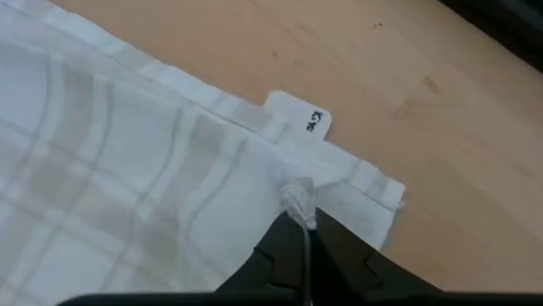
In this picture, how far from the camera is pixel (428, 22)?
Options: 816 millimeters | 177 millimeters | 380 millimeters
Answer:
177 millimeters
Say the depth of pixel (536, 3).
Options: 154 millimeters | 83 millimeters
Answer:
154 millimeters
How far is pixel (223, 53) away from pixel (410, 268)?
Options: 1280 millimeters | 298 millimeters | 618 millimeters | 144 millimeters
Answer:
144 millimeters
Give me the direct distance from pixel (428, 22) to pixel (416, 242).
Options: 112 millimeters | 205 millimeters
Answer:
112 millimeters
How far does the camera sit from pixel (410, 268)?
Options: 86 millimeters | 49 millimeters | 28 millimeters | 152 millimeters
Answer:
152 millimeters
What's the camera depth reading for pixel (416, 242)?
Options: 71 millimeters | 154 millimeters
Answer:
154 millimeters
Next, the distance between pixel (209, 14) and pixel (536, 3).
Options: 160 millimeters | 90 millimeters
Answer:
160 millimeters
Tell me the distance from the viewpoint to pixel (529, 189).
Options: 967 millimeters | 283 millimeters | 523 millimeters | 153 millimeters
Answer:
153 millimeters
